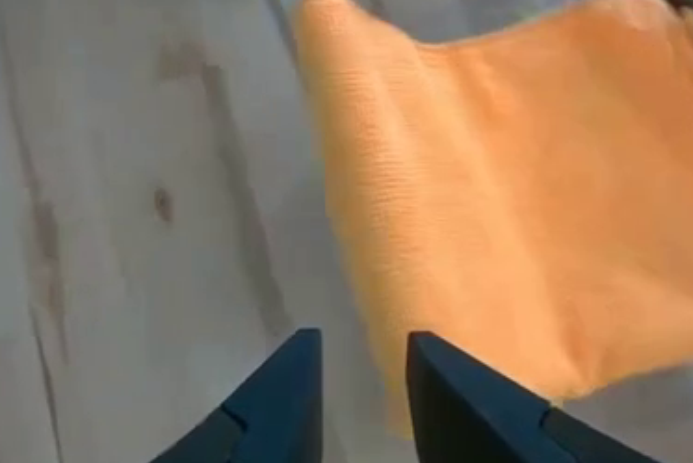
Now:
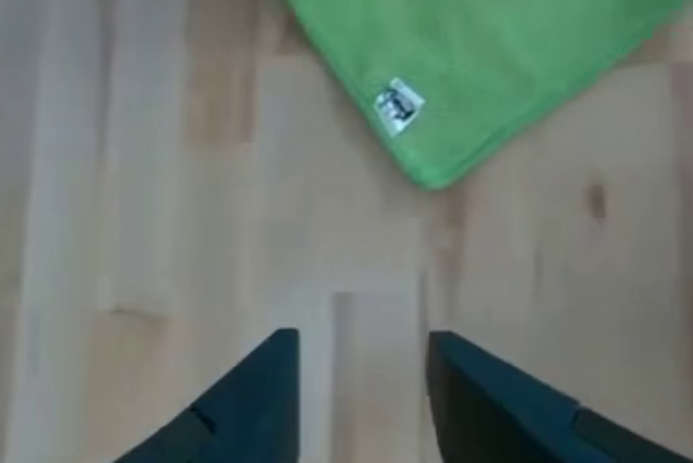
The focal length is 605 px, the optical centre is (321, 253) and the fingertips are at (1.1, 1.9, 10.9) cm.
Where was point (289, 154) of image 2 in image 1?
out of view
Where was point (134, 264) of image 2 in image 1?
out of view
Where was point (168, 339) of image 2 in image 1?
out of view
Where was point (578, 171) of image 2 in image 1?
[142, 178]
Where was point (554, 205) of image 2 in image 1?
[129, 214]
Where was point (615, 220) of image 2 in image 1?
[181, 221]
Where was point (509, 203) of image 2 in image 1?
[93, 223]
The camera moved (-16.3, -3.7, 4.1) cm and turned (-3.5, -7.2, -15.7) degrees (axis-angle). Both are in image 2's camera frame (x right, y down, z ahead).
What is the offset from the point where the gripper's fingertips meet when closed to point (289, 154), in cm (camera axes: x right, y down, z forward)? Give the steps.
In image 1: out of view, so can't triangulate
Estimated depth ≈ 31.8 cm
Right of the camera = (x − centre x) × depth ÷ focal length = (289 − 321) × 31.8 ÷ 605 = -1.7 cm
Down from the camera = (y − centre y) × depth ÷ focal length = (154 − 253) × 31.8 ÷ 605 = -5.2 cm
Offset = (right, down, depth) − fingertips = (-1.7, -5.2, 31.8) − (1.1, 1.9, 10.9) = (-2.8, -7.1, 20.9) cm
Between the fingers? no
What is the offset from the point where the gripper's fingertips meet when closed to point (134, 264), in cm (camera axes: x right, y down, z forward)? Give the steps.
In image 1: out of view, so can't triangulate
Estimated depth ≈ 32.5 cm
Right of the camera = (x − centre x) × depth ÷ focal length = (134 − 321) × 32.5 ÷ 605 = -10.0 cm
Down from the camera = (y − centre y) × depth ÷ focal length = (264 − 253) × 32.5 ÷ 605 = 0.6 cm
Offset = (right, down, depth) − fingertips = (-10.0, 0.6, 32.5) − (1.1, 1.9, 10.9) = (-11.1, -1.3, 21.6) cm
Between the fingers? no
